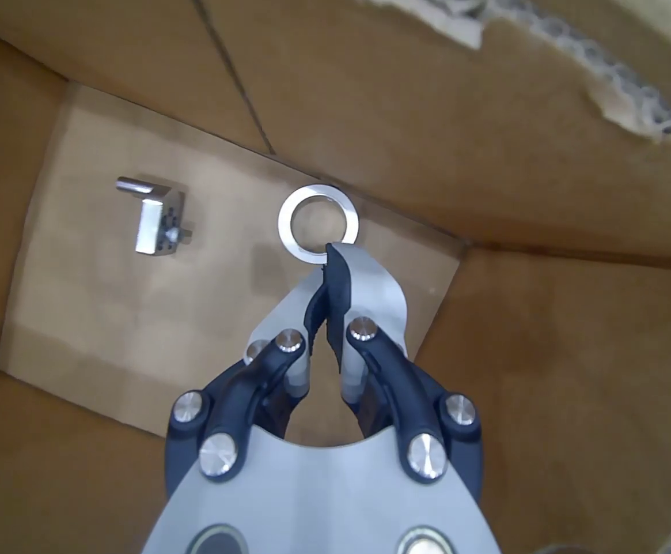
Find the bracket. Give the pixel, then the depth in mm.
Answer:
(157, 219), 155 mm

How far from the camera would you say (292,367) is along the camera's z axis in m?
0.080

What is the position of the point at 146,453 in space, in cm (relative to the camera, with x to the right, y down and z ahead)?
(-13.4, 12.5, 18.7)

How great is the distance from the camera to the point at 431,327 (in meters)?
0.200

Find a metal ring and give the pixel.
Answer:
(317, 219)

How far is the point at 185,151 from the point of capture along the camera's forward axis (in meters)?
0.172

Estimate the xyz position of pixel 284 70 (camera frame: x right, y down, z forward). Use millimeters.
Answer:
(-14, -56, 70)

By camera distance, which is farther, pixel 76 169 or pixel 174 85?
pixel 76 169

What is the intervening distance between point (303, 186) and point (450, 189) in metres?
0.102

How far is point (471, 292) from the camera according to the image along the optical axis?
0.562ft

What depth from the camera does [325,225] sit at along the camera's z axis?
0.185 meters

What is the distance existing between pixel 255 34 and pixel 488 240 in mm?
153

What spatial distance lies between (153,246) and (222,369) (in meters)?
0.097

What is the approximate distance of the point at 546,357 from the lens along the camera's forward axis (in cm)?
10.9

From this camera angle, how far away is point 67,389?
7.61 inches

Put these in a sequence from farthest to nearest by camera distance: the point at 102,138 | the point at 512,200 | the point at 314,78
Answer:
the point at 102,138 > the point at 512,200 > the point at 314,78

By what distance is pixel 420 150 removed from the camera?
8.6 cm
